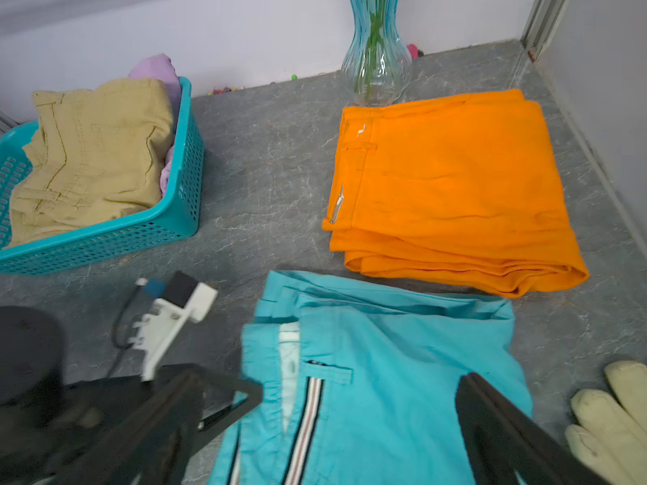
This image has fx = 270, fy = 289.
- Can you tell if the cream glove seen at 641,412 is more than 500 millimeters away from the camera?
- No
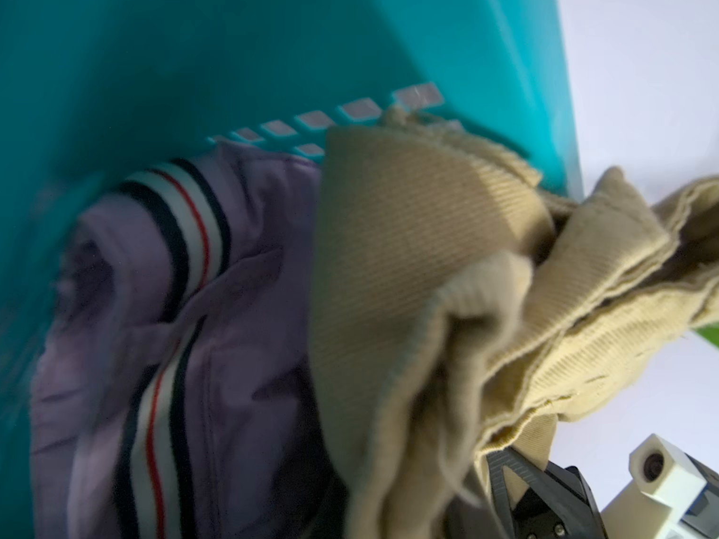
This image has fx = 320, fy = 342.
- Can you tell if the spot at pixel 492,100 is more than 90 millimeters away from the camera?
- No
